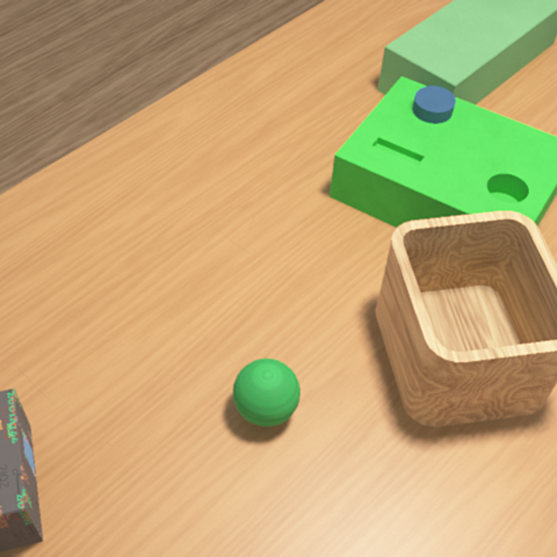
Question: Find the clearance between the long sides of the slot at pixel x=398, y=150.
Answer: About 1 cm.

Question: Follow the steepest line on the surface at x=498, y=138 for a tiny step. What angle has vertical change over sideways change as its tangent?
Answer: About 0°.

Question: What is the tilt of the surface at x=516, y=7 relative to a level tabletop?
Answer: About 0°.

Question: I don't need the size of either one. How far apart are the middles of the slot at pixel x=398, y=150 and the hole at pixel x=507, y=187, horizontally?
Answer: About 8 cm.

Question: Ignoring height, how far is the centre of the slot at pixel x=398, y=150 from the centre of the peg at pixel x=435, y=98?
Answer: About 5 cm.

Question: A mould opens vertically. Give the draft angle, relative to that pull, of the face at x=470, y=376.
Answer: About 0°.

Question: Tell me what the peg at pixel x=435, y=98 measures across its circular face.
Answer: About 3 cm.

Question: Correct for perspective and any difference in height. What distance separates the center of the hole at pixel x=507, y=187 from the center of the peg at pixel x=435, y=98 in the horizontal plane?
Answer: About 9 cm.

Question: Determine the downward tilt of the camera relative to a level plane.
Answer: About 52°.

